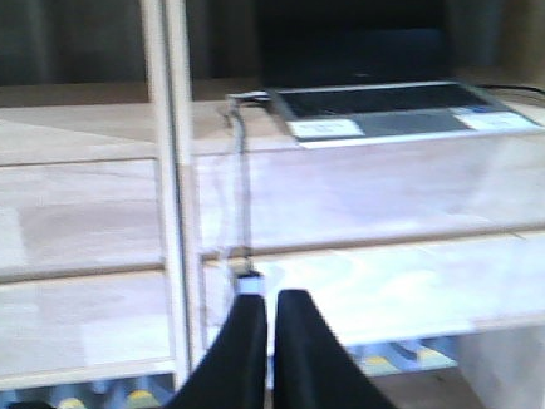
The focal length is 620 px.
Please tell me the depth of pixel (4, 134) as seen from the camera. Roughly is fine. Write numbers in words.

seven hundred fifty-three millimetres

Compute the depth of pixel (319, 118) in camera coordinates. Roughly is fine. Write numbers in words.

seven hundred eighty-nine millimetres

What distance separates pixel (420, 262) from the camera? Roughly is fine. Write numbers in words.

eight hundred seventy-eight millimetres

What's the camera depth reading for pixel (514, 108)? Roughly is fine. Write numbers in words.

eight hundred sixty-two millimetres

Measure the straight-line distance from pixel (319, 118) to pixel (338, 151). Roughly is fine. Write numbers in words.

forty-nine millimetres

Depth of pixel (219, 183) from the viewer? Roughly is fine. Write numbers in words.

seven hundred seventy-one millimetres

Range to pixel (450, 118)? Roughly is fine. Write numbers in words.

seven hundred ninety millimetres

